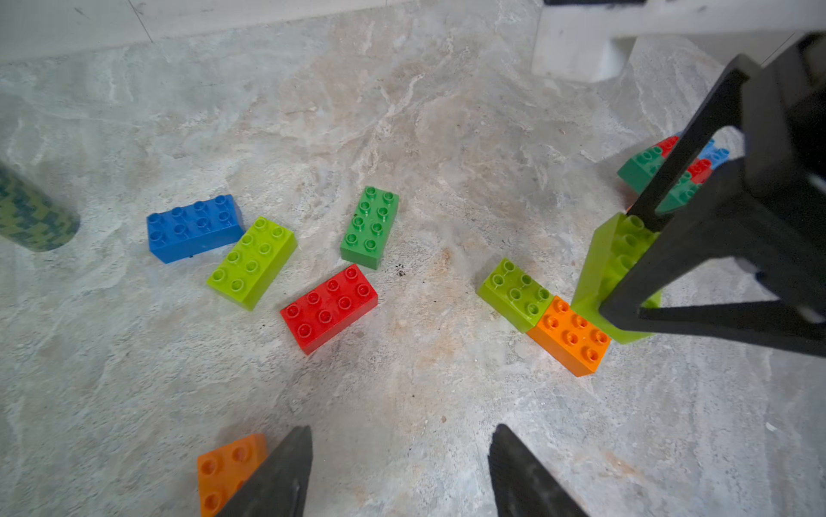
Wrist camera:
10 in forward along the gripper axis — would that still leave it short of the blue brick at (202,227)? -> nope
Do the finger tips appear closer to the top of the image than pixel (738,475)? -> yep
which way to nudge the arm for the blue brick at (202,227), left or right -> left
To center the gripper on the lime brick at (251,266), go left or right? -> left
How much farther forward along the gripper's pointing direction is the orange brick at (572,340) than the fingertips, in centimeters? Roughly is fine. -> 10 cm
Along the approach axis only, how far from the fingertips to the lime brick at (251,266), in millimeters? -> 125 mm
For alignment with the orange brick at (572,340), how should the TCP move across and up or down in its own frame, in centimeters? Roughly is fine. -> right: 12 cm, down: 4 cm
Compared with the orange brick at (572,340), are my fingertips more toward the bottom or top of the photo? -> bottom
